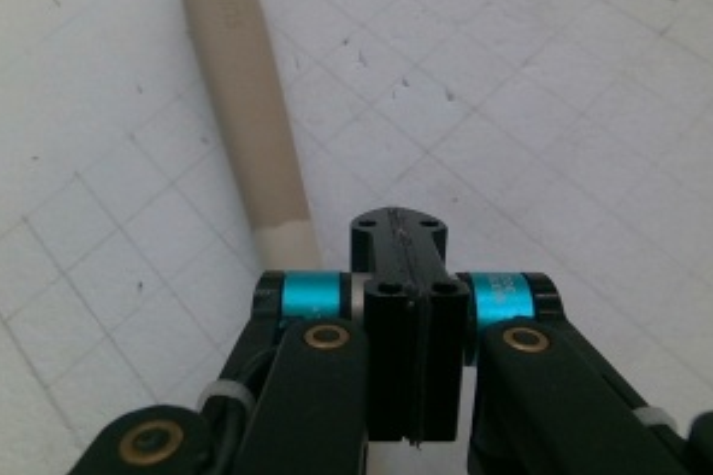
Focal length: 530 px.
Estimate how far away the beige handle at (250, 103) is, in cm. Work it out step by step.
Physical span ~ 2.1 cm
Edge pixels: (214, 113), (282, 95)
Span in the image = sqrt((282 - 214)**2 + (113 - 95)**2) = 70 px
Depth = focal length * physical span / span in the image = 530 * 2.1 / 70 = 15.9 cm
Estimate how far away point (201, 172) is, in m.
0.156
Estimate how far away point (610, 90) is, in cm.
15.3
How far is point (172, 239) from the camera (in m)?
0.149
